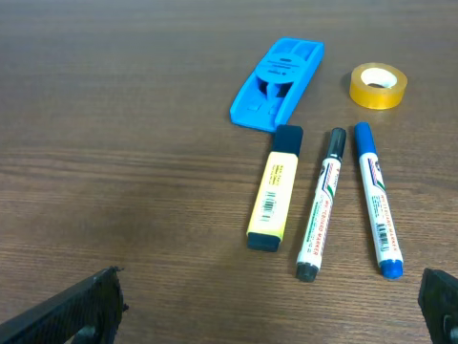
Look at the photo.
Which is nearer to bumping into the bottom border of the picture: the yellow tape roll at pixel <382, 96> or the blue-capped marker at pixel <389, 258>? The blue-capped marker.
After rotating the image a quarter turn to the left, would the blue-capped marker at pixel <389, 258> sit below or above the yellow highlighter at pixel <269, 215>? Above.
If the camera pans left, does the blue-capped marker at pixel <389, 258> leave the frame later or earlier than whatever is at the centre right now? Earlier.
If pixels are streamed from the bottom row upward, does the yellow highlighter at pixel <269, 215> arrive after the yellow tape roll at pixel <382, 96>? No.
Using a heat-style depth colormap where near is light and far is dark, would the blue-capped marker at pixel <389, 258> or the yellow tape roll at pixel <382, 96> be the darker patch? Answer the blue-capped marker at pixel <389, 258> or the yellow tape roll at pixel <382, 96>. The yellow tape roll.
